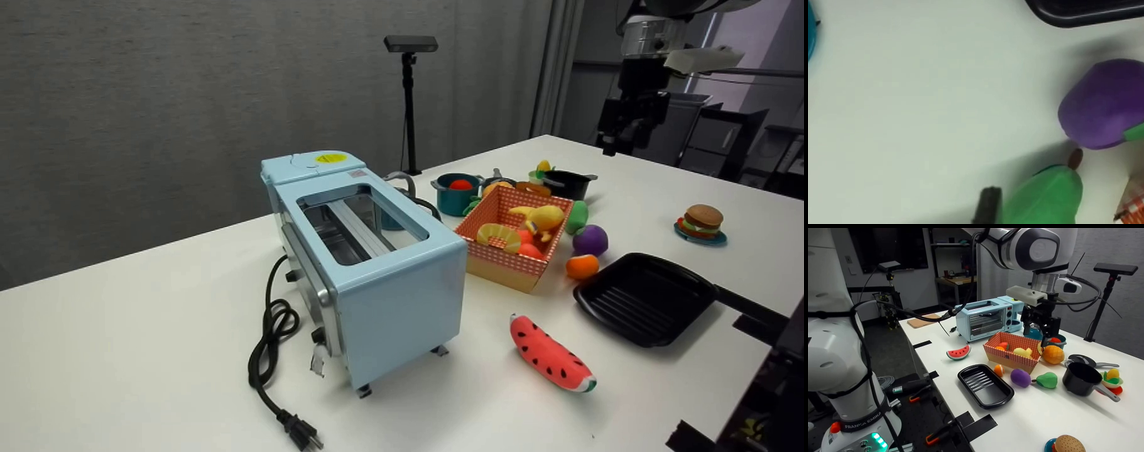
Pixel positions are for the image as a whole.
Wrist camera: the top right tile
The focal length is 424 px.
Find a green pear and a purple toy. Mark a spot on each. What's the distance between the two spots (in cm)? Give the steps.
Green pear: at (1045, 209), depth ≈ 33.7 cm
Purple toy: at (1114, 103), depth ≈ 31.4 cm
Gap across the image ≈ 9.6 cm
Depth gap = 33.7 − 31.4 = 2.3 cm
Straight-line distance = √(gap across the image² + depth gap²) = √(9.6² + 2.3²) = 9.9 cm
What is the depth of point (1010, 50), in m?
0.362
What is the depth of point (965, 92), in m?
0.371
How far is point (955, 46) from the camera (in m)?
0.361
